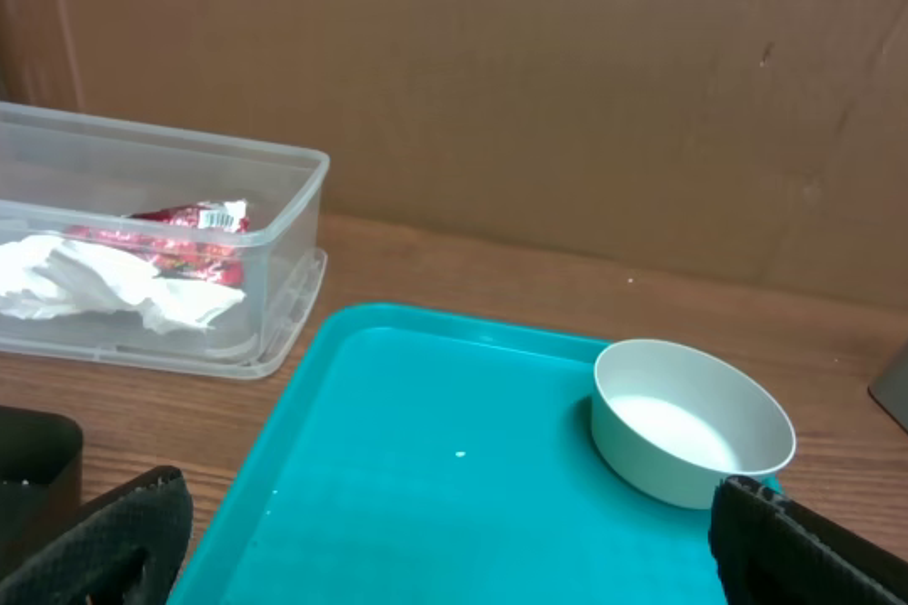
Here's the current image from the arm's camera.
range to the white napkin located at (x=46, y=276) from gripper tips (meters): 0.352
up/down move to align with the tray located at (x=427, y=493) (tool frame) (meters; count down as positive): 0.152
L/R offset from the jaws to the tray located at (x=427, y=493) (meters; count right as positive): -0.014
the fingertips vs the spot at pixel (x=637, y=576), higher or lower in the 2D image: higher
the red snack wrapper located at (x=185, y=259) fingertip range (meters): 0.281
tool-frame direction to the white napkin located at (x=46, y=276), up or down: down
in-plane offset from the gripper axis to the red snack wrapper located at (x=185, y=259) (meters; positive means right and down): (-0.158, 0.045)
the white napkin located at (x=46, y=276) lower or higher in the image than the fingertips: higher
